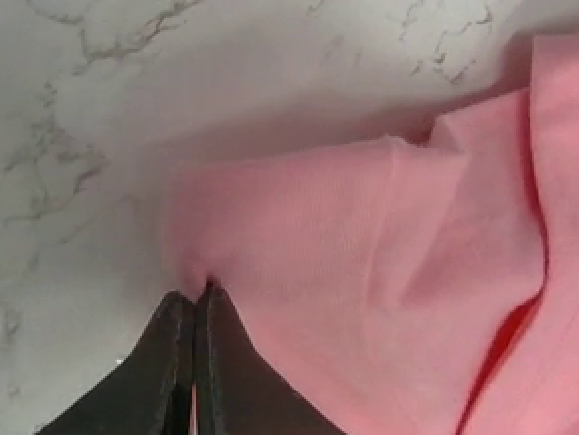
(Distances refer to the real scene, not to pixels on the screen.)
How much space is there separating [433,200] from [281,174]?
4.1 cm

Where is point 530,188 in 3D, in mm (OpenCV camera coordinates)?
(59, -7, 199)

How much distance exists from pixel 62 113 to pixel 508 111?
0.112 meters

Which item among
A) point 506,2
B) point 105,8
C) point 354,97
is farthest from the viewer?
point 506,2

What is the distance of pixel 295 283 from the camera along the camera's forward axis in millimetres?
170

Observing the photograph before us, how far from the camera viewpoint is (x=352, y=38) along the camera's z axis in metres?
0.172

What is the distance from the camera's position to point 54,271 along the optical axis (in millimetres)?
145

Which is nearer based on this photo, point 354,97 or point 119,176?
point 119,176

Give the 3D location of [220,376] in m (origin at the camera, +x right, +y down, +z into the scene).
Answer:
(-0.009, 0.021, 0.100)

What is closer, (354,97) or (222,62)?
(222,62)

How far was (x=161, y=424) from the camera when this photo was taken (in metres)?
0.084

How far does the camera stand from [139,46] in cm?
14.3

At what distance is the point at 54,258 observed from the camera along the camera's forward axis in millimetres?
144

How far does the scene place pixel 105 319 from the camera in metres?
0.154

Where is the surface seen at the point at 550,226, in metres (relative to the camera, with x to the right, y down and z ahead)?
(0.063, 0.002, 0.198)

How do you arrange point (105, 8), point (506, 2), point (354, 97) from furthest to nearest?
point (506, 2), point (354, 97), point (105, 8)

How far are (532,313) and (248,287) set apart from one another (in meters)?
0.080

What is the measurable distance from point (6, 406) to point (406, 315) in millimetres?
92

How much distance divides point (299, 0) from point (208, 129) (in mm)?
33

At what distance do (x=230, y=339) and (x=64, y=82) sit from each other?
57 millimetres

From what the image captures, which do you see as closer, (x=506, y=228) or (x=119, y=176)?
(x=119, y=176)

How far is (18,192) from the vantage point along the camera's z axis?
0.136 meters

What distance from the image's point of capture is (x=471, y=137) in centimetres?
19.2
